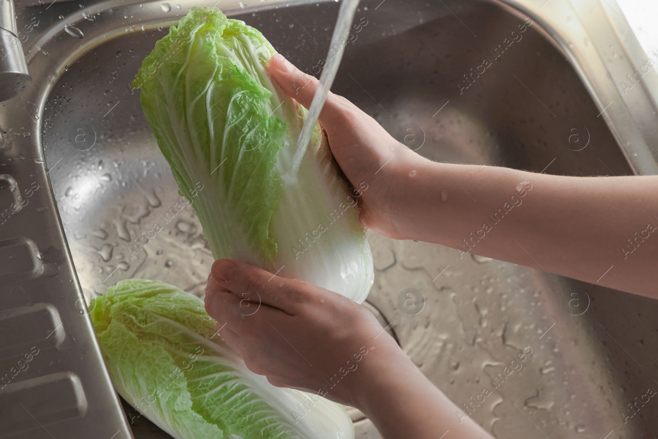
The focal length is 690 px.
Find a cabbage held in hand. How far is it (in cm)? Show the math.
Position in the image: (251, 157)
Endpoints: (170, 29), (358, 301)
Size in pixels = √((358 - 170)² + (301 - 29)²) = 331 px
Actual size ≈ 26.0 cm
Distance = focal length · actual size / size in pixels = 690 · 26.0 / 331 = 54.2 cm
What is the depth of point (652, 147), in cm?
64.9
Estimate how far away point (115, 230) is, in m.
0.724
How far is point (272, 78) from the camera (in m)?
0.554
